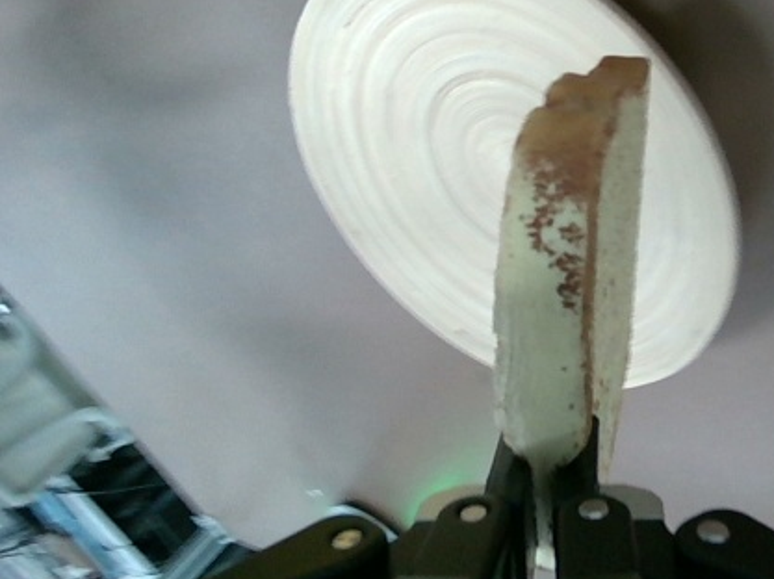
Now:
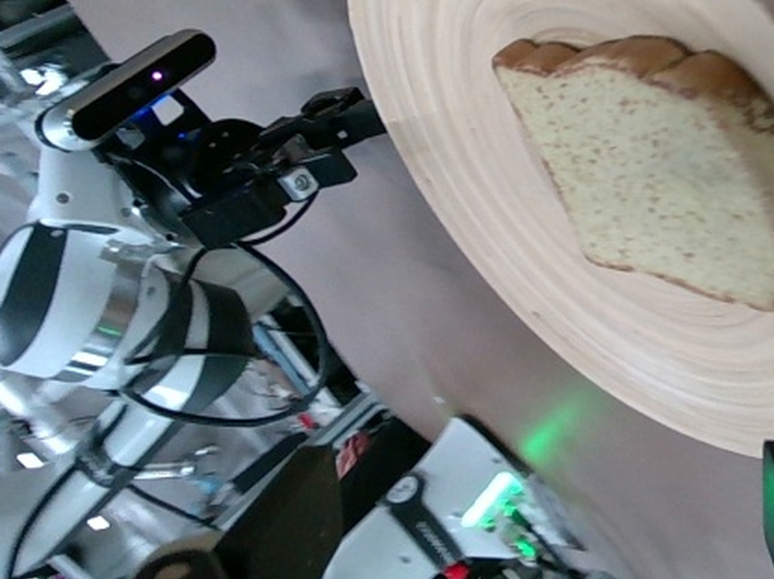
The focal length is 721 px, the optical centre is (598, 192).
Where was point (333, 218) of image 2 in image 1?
[199, 314]
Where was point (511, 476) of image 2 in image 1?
hidden
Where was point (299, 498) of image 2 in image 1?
on the gripper
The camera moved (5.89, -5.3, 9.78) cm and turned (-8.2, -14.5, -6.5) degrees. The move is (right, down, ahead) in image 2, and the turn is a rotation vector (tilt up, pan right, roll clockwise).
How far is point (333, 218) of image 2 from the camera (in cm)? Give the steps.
Match in image 1: (199, 314)
Lens distortion: small
Without the rotation = (199, 314) rotated by (8.2, 14.5, 6.5) degrees = (410, 171)
Parallax in x = 410 - 333 = 77 px
Pixels from centre = 410 - 598 = -188 px
Depth = (focal length * move right - pixels from centre * move ahead) / parallax = (721 * 5.89 - (-188) * 9.78) / 77 = (4246.69 - (-1838.64)) / 77 = 6085.33 / 77 = 79.0 cm
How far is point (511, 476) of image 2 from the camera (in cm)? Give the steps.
Match in image 1: hidden, so can't triangulate
Estimated depth ~ 92.8 cm
